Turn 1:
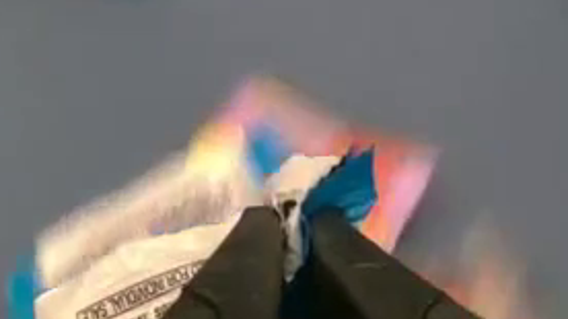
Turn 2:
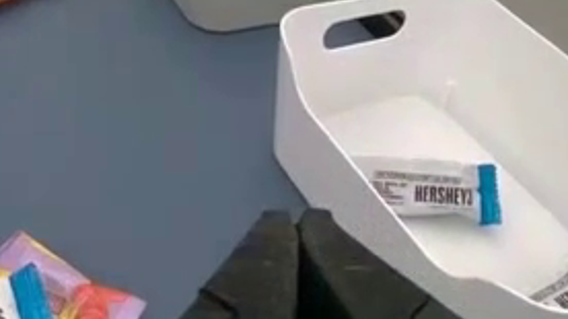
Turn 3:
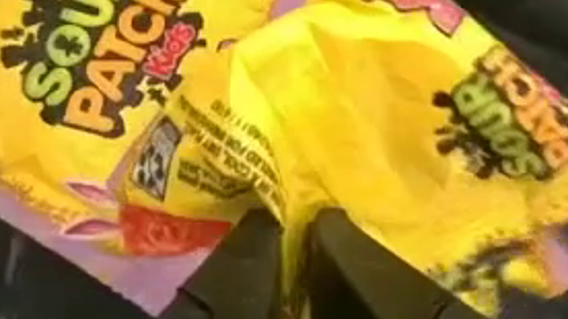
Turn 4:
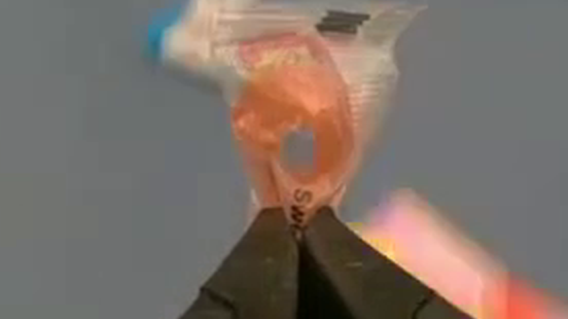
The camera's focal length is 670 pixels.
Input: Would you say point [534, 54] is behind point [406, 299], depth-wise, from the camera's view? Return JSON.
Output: {"result": true}
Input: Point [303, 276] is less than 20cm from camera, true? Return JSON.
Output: {"result": true}
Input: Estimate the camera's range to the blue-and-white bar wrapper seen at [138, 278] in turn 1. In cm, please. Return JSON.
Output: {"result_cm": 18.9}
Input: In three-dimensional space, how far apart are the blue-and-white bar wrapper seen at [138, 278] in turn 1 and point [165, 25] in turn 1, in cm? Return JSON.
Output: {"result_cm": 11.8}
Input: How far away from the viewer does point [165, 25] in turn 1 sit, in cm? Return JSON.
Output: {"result_cm": 26.7}
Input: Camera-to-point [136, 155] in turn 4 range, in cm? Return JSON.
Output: {"result_cm": 25.6}
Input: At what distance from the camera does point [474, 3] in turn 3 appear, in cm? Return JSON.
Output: {"result_cm": 17.0}
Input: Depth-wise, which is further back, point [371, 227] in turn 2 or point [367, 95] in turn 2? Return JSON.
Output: {"result": "point [367, 95] in turn 2"}
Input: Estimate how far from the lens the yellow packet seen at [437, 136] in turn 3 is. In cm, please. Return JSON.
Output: {"result_cm": 11.8}
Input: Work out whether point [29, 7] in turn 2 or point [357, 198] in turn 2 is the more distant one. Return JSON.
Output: {"result": "point [29, 7] in turn 2"}
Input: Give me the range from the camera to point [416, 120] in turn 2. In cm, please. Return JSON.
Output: {"result_cm": 41.8}
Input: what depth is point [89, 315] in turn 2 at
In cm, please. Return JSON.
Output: {"result_cm": 27.6}
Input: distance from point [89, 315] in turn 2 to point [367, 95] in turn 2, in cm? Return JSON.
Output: {"result_cm": 21.5}
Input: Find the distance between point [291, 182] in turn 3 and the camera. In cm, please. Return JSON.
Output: {"result_cm": 10.6}
